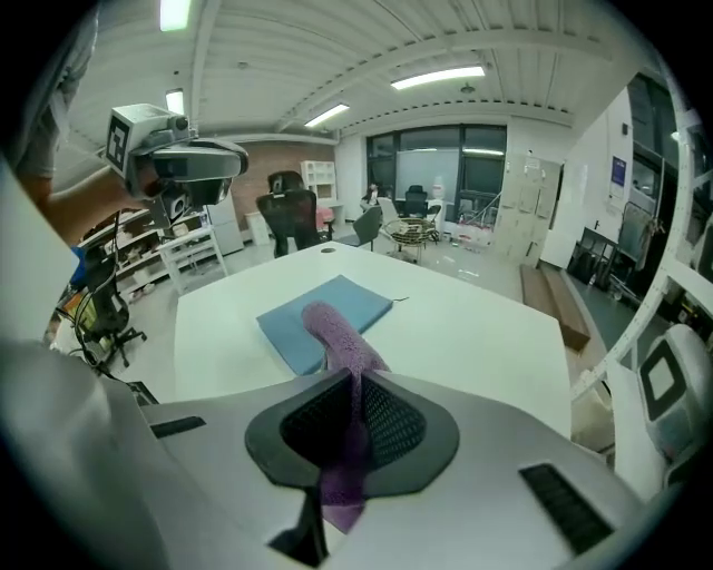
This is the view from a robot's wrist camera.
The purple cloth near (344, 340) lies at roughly 4.6 inches from the camera.
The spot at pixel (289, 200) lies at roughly 44.6 inches from the camera.
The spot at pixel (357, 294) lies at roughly 13.3 inches from the camera.
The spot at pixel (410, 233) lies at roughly 72.1 inches from the camera.
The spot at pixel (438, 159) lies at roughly 115.1 inches from the camera.
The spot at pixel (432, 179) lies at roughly 126.5 inches from the camera.
